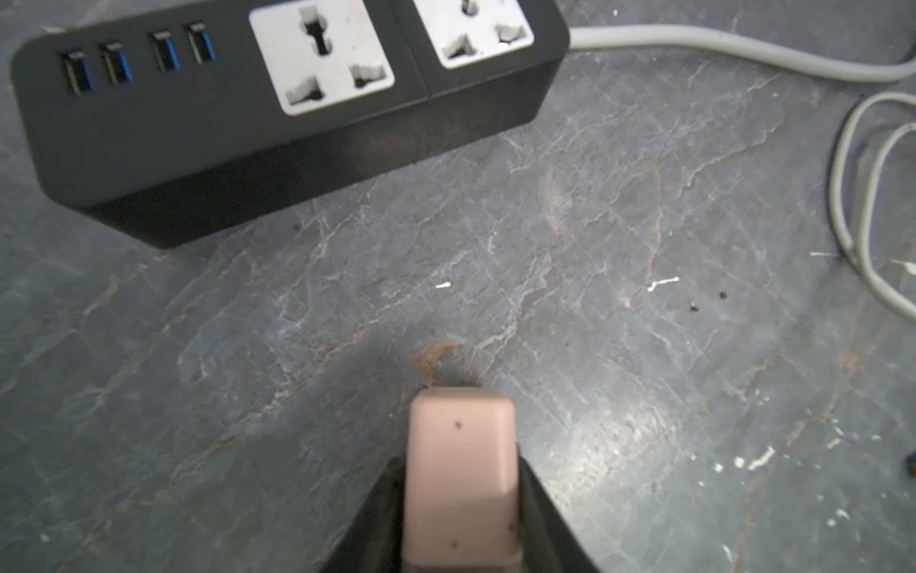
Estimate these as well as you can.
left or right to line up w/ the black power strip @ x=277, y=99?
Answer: left
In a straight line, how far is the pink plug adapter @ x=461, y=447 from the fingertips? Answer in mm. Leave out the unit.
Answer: 25
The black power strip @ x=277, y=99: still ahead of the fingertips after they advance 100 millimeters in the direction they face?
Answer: No
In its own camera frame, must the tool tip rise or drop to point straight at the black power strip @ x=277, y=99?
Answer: up
